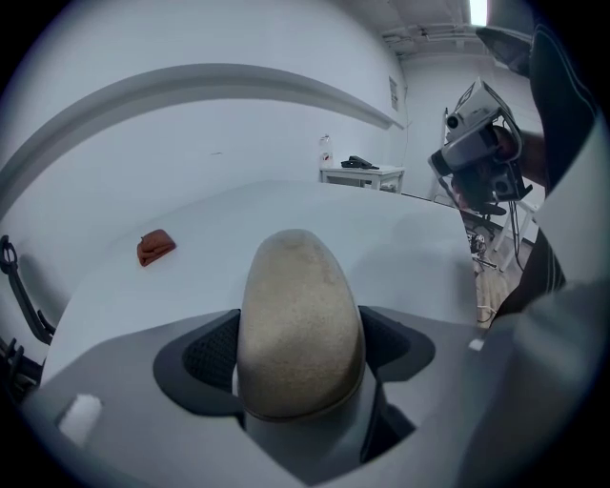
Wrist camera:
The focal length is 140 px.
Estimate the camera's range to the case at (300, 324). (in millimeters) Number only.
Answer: 72
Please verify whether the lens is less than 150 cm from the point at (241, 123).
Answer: yes
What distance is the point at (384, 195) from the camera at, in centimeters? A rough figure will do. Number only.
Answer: 40
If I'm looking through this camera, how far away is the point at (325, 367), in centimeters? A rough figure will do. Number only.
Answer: 6
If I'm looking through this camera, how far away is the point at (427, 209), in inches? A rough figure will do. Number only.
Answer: 12
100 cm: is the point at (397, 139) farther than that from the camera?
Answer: yes
